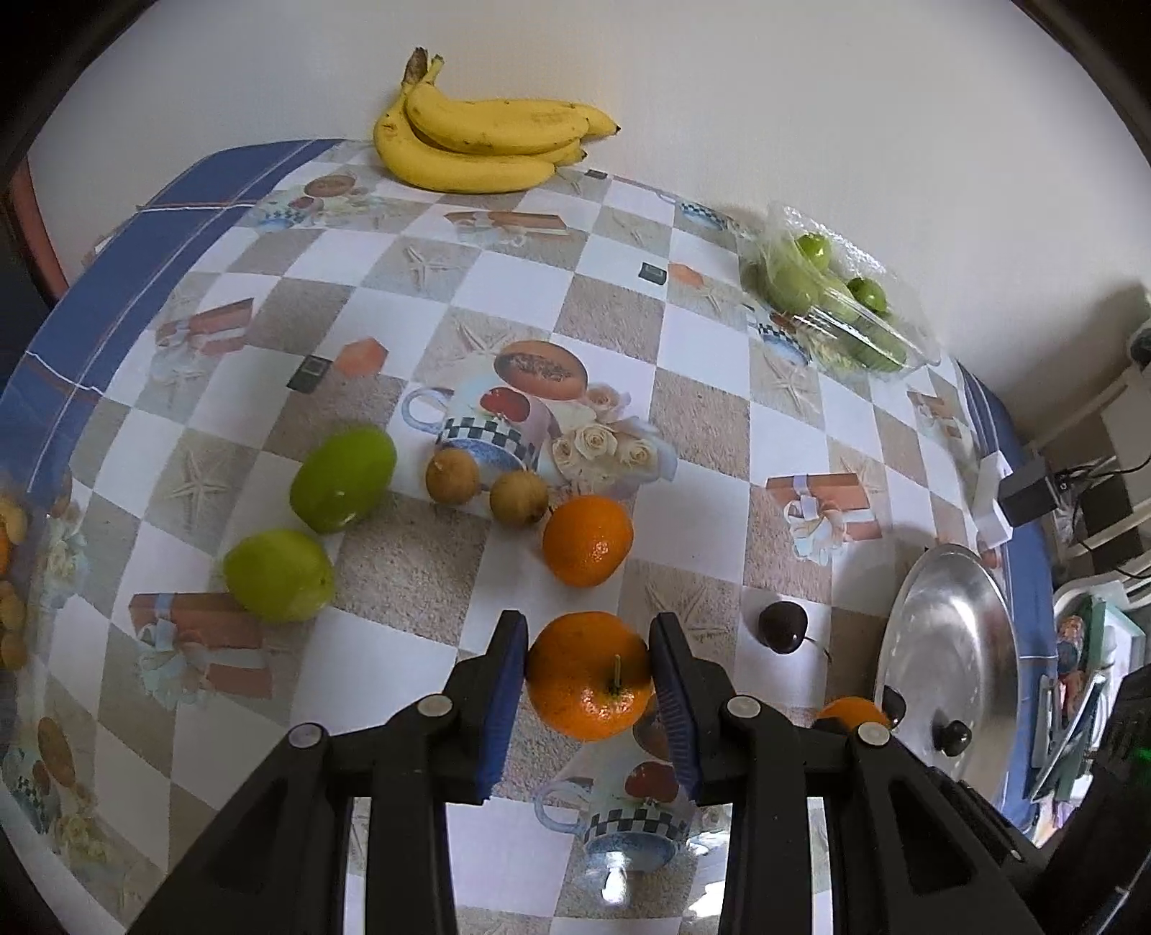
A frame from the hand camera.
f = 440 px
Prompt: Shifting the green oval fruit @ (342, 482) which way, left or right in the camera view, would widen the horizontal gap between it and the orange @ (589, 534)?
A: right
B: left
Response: B: left

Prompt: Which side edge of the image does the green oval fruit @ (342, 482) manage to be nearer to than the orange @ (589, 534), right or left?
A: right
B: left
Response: B: left

